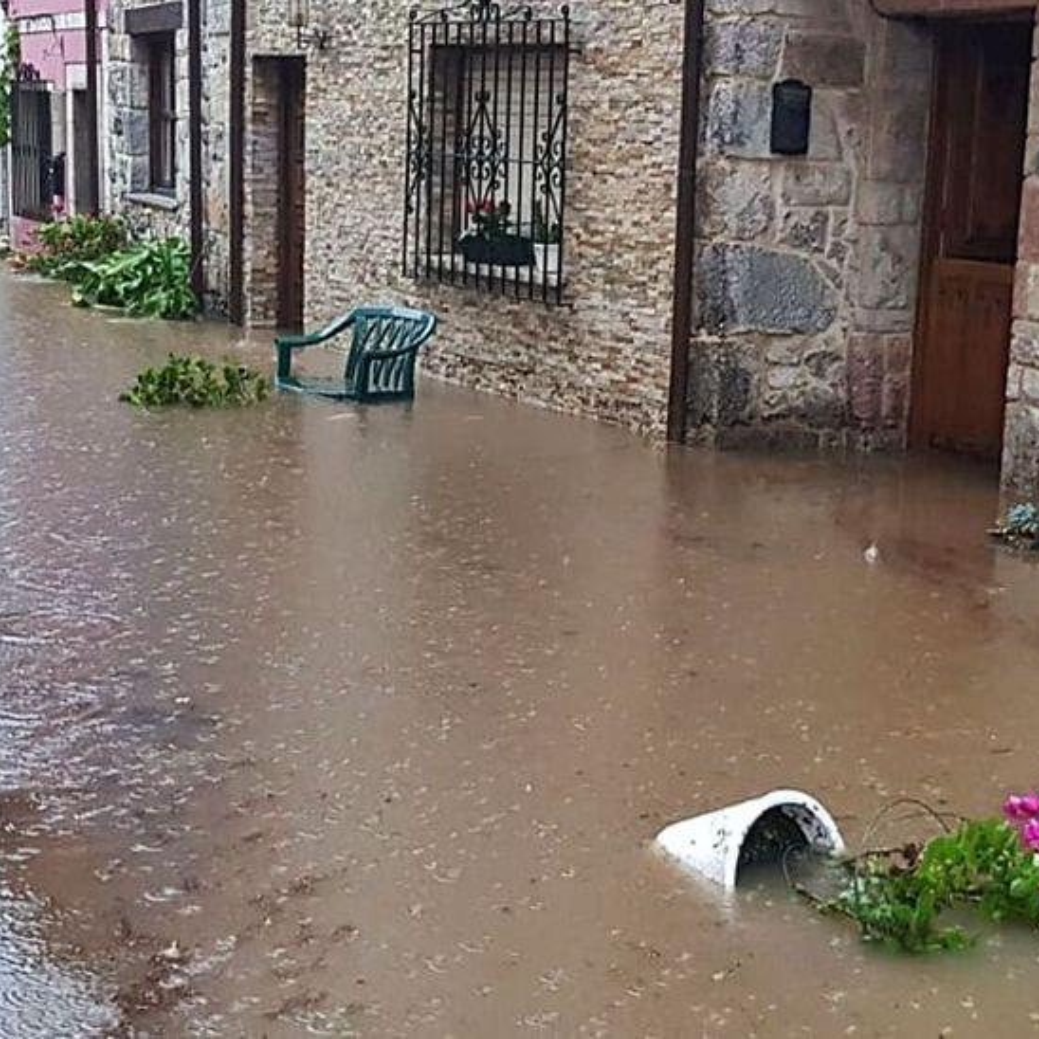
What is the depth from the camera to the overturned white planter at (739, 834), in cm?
446.1
